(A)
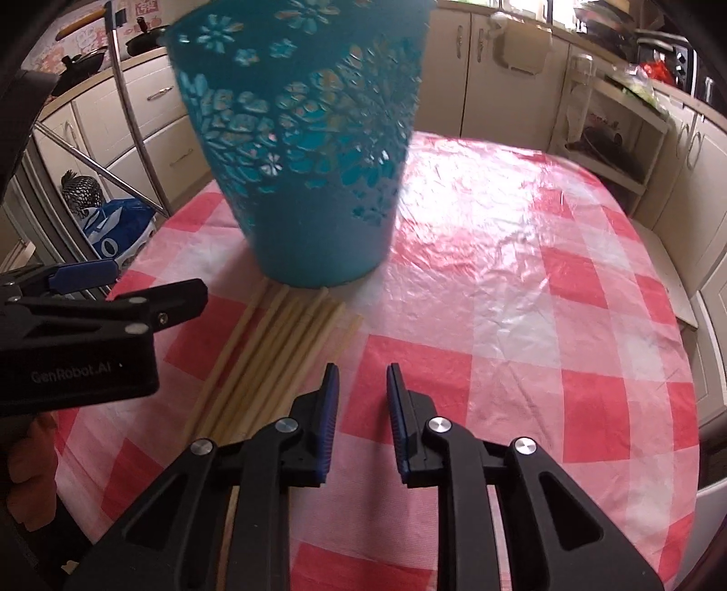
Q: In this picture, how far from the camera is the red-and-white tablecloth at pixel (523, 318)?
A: Approx. 14.9 centimetres
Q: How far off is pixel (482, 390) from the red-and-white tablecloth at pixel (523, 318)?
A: Approx. 5.6 centimetres
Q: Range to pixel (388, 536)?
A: Approx. 8.6 centimetres
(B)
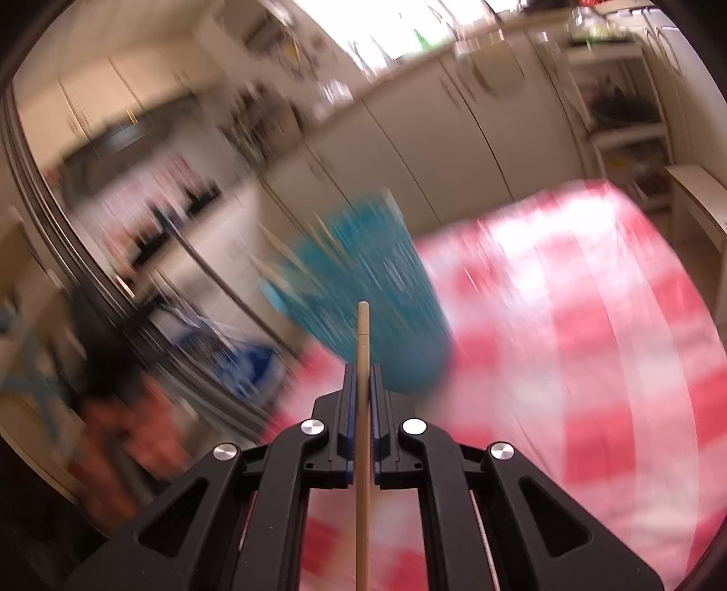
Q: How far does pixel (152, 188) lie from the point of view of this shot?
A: Approx. 129.8 centimetres
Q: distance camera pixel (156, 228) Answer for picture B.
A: Approx. 107.9 centimetres
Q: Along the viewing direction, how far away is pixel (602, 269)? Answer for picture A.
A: Approx. 17.0 centimetres
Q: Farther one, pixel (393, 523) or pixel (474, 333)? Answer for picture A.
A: Pixel (474, 333)
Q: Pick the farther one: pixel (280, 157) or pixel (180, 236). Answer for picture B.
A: Pixel (280, 157)
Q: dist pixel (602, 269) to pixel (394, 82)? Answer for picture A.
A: Approx. 21.6 centimetres
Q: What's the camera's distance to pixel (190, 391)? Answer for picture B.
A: Approx. 53.4 centimetres
